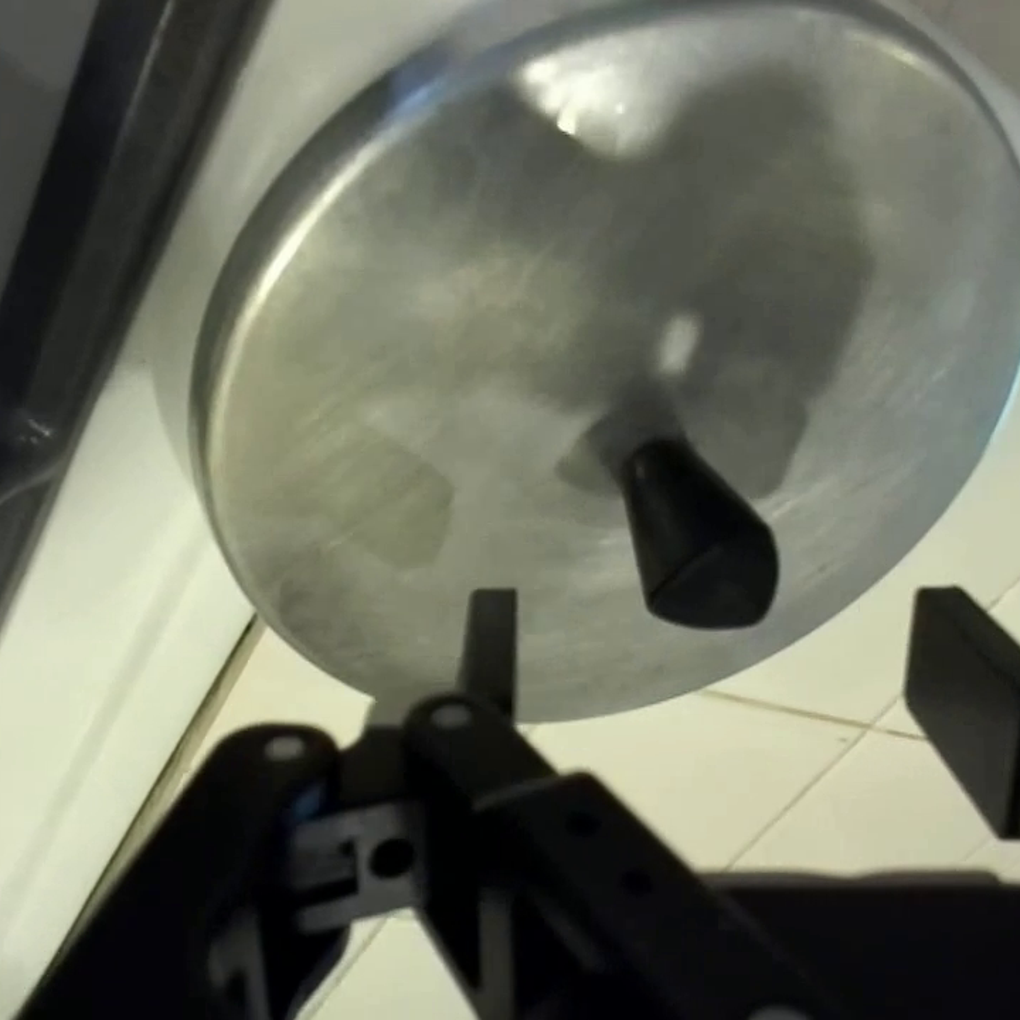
Input: The knob at (699,544) is how far from the camera?
[A] 107 mm
[B] 165 mm
[C] 398 mm
[D] 257 mm
Output: [B] 165 mm
Input: Before I do anything, I need to know how wide the knob at (699,544) is.
[A] 38 mm
[B] 22 mm
Output: [B] 22 mm
Input: Work out how long the knob at (699,544) is.
[A] 22 mm
[B] 35 mm
Output: [B] 35 mm
